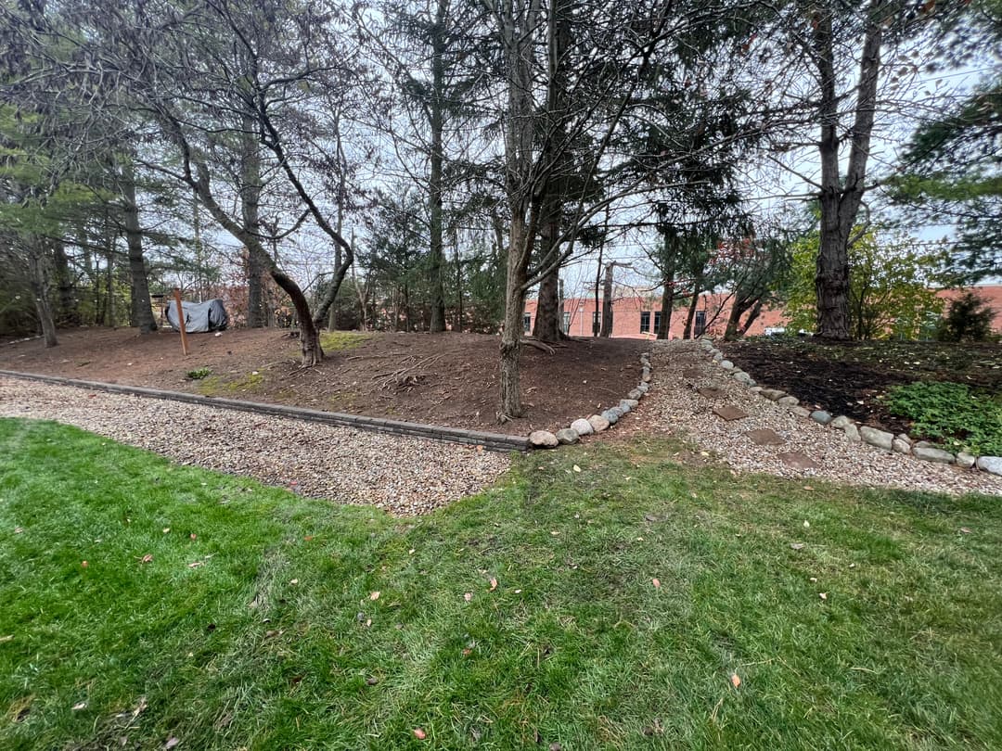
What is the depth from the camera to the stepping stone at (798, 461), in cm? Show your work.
Edge pixels: (779, 456), (816, 464)
Actual span across the view ≈ 35.5 cm
Apparent span = sqrt((816 - 779)^2 + (464 - 456)^2) = 38 px
Focal length ≈ 370 px
Depth = focal length * actual span / apparent span = 370 * 35.5 / 38 = 345.7 cm
